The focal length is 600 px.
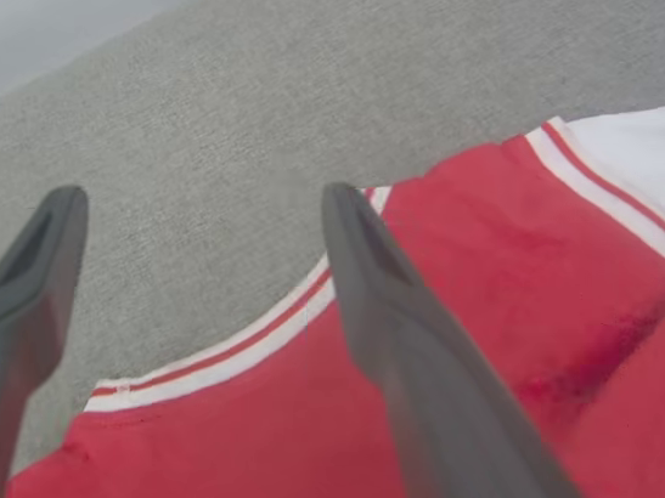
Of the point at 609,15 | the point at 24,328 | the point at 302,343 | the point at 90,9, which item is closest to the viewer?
the point at 24,328

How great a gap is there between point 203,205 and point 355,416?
121mm

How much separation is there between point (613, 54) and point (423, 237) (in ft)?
0.467

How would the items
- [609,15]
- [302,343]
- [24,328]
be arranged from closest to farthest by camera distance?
[24,328] → [302,343] → [609,15]

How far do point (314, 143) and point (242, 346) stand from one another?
107 millimetres

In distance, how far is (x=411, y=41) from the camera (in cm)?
32.3

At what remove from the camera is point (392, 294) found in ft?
0.280

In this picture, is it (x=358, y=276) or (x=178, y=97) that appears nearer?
(x=358, y=276)

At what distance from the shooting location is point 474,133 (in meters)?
0.297

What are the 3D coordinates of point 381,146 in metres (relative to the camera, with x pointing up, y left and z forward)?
(0.051, -0.023, 0.298)

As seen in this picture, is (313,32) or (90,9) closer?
(313,32)

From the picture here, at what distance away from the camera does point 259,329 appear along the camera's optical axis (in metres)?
0.266

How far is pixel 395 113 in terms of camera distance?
11.99 inches

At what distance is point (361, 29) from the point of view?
0.330m

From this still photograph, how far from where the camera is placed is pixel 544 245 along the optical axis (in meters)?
0.265

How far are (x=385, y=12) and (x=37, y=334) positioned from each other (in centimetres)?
30.4

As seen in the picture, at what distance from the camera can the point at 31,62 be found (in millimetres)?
511

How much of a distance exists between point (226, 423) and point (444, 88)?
0.192 metres

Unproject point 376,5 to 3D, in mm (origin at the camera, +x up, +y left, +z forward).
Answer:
(142, -26, 339)

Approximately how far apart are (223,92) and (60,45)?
11.50 inches

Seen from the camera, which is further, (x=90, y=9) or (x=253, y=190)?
(x=90, y=9)

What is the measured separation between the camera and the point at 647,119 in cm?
29.3

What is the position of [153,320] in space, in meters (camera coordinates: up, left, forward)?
(-0.033, 0.082, 0.271)
